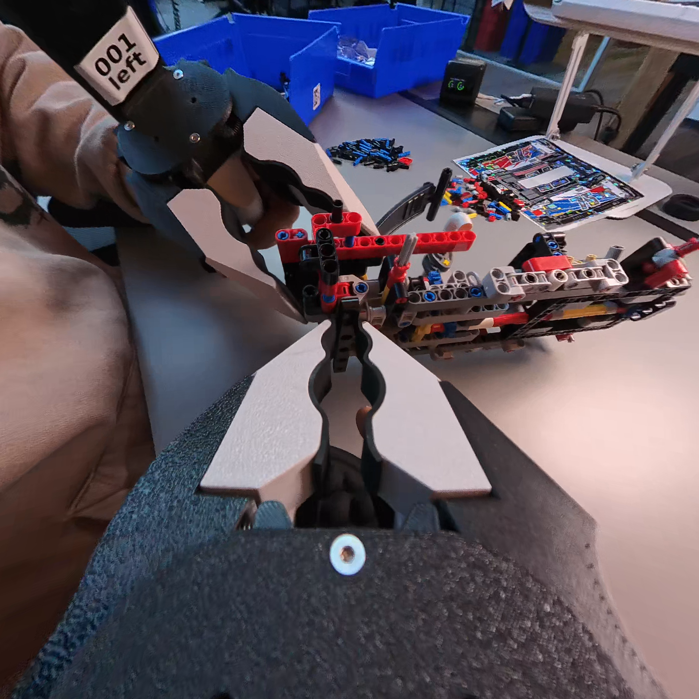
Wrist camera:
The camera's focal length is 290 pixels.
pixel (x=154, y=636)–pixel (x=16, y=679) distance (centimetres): 21.2
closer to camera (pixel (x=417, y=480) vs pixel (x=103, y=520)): pixel (x=417, y=480)
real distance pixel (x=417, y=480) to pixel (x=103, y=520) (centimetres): 20.5
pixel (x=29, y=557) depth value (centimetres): 14.7
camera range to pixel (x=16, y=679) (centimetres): 14.5
